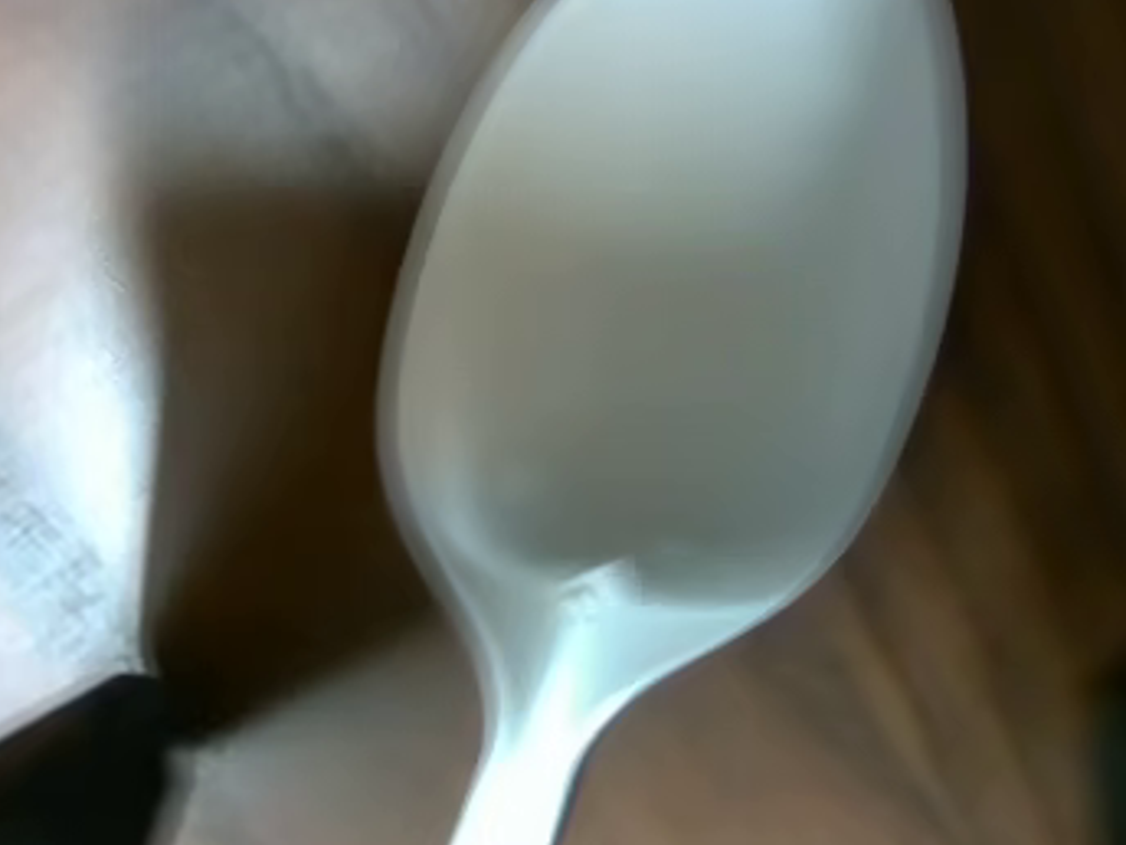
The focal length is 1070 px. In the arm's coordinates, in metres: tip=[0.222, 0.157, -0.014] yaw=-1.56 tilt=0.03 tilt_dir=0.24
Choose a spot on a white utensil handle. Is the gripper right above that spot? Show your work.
White utensil handle: pixel (502, 843)
Spot straight below the gripper: (606, 733)
Gap right in the picture ≈ -0.010 m
Gap up in the picture ≈ -0.016 m
Picture right, in the arm's axes = (cos(yaw), sin(yaw)) = (cos(-1.56), sin(-1.56)) = (0.011, -1.000)
Picture up, in the arm's axes = (-sin(yaw), cos(yaw)) = (1.000, 0.011)
Move = gap right × picture right + gap up × picture up = -0.010 × (0.011, -1.000) + (-0.016) × (1.000, 0.011) = (-0.016, 0.010) m
New position = tip + move = (0.222, 0.157) + (-0.016, 0.010) = (0.206, 0.167) m
Length of the move = √((-0.016)² + 0.010²) = 0.019 m
Lined up (within 0.02 m)? 0.019 < 0.02, so yes
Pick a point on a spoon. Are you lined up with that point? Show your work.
Spoon: pixel (685, 260)
Spot straight below the gripper: (606, 733)
Gap right in the picture ≈ 0.005 m
Gap up in the picture ≈ 0.045 m
Picture right, in the arm's axes = (cos(yaw), sin(yaw)) = (cos(-1.56), sin(-1.56)) = (0.011, -1.000)
Picture up, in the arm's axes = (-sin(yaw), cos(yaw)) = (1.000, 0.011)
Move = gap right × picture right + gap up × picture up = 0.005 × (0.011, -1.000) + 0.045 × (1.000, 0.011) = (0.045, -0.005) m
New position = tip + move = (0.222, 0.157) + (0.045, -0.005) = (0.267, 0.152) m
Length of the move = √(0.045² + (-0.005)²) = 0.045 m
Lined up (within 0.02 m)? 0.045 ≥ 0.02, so no
